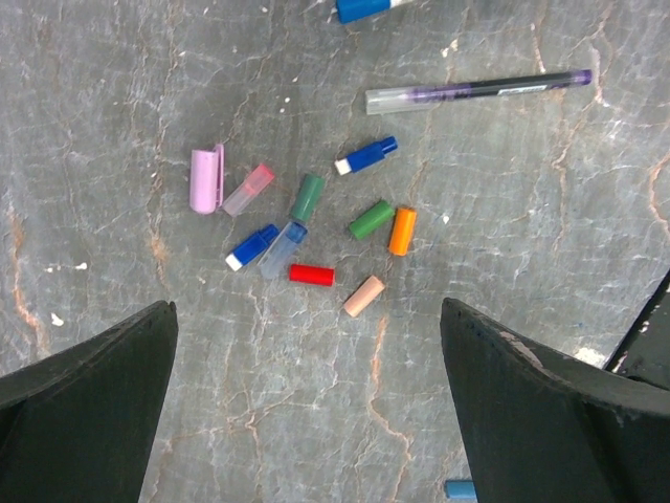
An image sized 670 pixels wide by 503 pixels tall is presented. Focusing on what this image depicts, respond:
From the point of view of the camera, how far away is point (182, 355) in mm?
329

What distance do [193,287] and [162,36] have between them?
0.546 feet

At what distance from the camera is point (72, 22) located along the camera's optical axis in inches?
10.84

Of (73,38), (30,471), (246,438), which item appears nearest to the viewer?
(30,471)

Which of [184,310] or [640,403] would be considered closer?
[640,403]

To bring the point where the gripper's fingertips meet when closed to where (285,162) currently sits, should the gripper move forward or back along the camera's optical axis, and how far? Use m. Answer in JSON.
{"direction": "forward", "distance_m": 0.151}

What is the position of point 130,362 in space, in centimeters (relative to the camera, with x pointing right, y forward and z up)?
(-5.1, 10.9, -2.7)

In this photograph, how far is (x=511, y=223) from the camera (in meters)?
0.315

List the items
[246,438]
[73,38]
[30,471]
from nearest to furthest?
[30,471], [73,38], [246,438]

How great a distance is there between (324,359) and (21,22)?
0.984 feet

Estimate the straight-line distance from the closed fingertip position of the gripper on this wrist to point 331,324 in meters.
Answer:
0.182

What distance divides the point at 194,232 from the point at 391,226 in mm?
136

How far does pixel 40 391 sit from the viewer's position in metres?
0.077

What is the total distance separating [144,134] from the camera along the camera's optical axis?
29.3cm

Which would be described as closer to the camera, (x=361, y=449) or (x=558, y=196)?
(x=558, y=196)

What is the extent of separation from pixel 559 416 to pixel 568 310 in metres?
0.284

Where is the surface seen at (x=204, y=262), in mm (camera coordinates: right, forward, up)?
(-92, 314, -8)

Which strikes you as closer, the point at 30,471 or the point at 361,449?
the point at 30,471

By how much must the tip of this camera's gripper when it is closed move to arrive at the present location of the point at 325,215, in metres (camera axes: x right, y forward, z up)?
(0.002, 0.160, 0.044)

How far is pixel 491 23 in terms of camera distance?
28.6 centimetres

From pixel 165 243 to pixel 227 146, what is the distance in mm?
80

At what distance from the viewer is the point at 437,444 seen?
0.354 m

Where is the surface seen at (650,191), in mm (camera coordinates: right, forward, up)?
(213, 314, 41)

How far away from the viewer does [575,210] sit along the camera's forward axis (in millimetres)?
315

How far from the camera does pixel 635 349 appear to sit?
340 millimetres

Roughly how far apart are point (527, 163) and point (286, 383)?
0.751 ft

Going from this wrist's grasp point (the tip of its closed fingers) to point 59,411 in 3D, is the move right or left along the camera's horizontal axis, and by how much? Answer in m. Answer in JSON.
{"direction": "left", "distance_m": 0.040}
